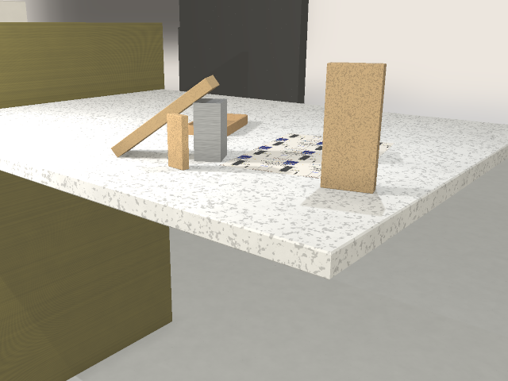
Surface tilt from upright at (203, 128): 0 degrees
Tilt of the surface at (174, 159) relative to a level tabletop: 90 degrees
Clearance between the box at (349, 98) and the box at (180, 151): 20.9 centimetres
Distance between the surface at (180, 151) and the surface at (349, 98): 26.6 centimetres
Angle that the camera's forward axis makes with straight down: 73 degrees
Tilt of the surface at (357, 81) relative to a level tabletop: 90 degrees
